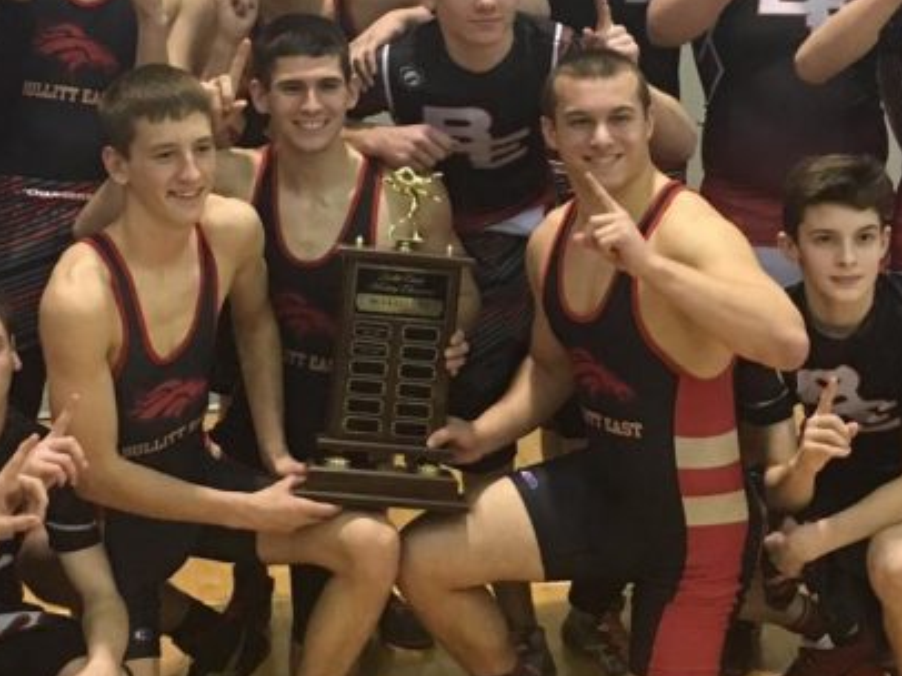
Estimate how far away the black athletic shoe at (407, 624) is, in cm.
432.0
